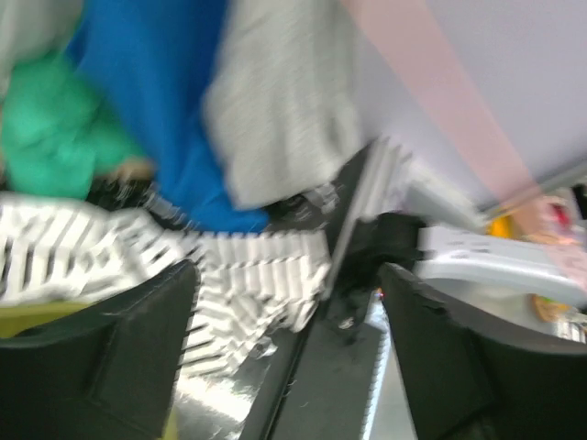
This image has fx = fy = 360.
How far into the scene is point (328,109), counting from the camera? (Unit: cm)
48 cm
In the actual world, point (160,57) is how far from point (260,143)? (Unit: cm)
17 cm
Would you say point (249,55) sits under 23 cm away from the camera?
nope
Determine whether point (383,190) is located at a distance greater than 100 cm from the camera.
nope
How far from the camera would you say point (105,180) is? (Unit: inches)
18 in
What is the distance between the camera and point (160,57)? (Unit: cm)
33 cm
